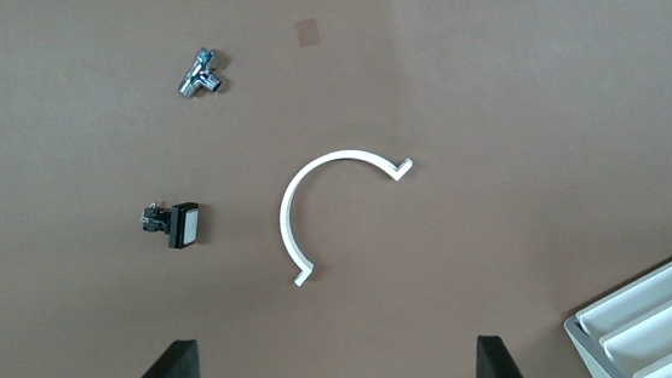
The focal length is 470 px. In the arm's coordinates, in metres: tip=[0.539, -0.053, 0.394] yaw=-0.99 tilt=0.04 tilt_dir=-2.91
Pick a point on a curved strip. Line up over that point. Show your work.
Curved strip: pixel (359, 155)
Going straight down, the gripper lands at: (365, 180)
Offset right in the picture ~ -0.007 m
Offset up in the picture ~ 0.031 m
Picture right, in the arm's axes = (cos(yaw), sin(yaw)) = (cos(-0.99), sin(-0.99)) = (0.549, -0.836)
Picture up, in the arm's axes = (-sin(yaw), cos(yaw)) = (0.836, 0.549)
Move = offset right * picture right + offset up * picture up = -0.007 * (0.549, -0.836) + 0.031 * (0.836, 0.549) = (0.022, 0.023) m
New position = tip + move = (0.539, -0.053) + (0.022, 0.023) = (0.561, -0.030) m
Distance to move = sqrt(0.022**2 + 0.023**2) = 0.032 m
Lined up already (within 0.02 m)? 0.032 >= 0.02, so no
